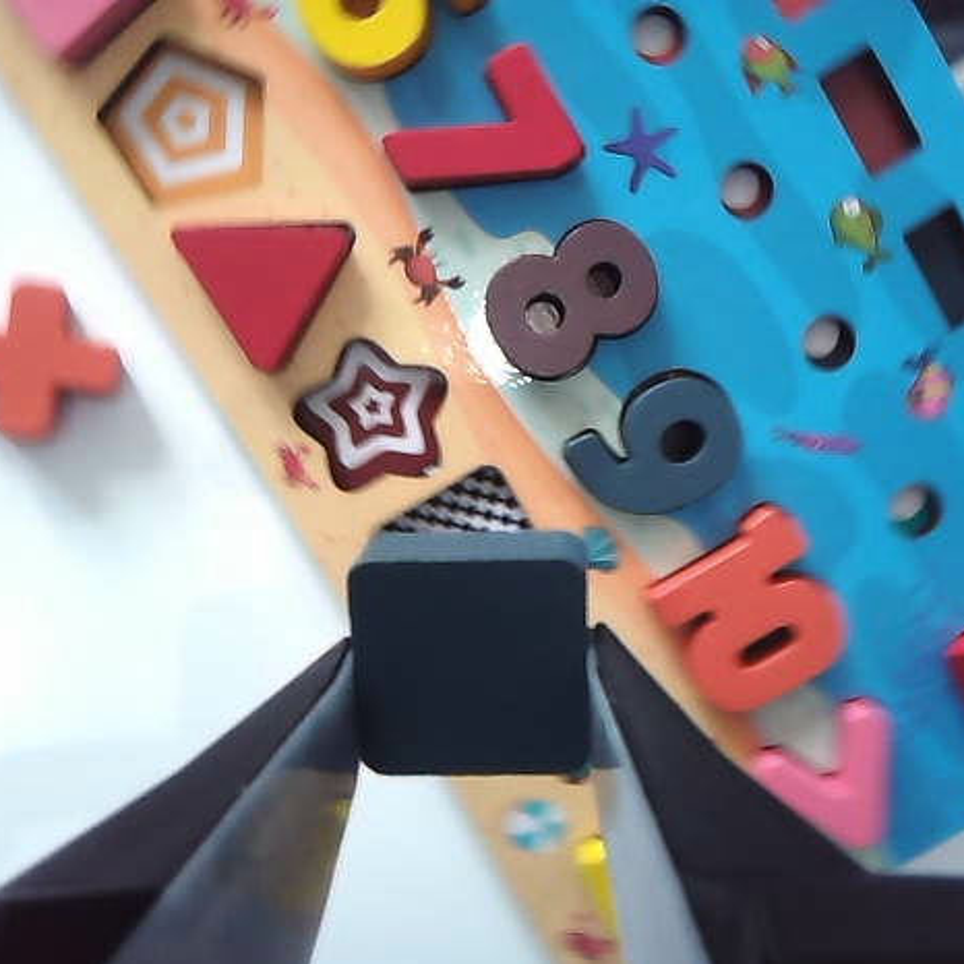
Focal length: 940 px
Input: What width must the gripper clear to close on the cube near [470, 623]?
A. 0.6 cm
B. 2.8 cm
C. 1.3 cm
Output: B
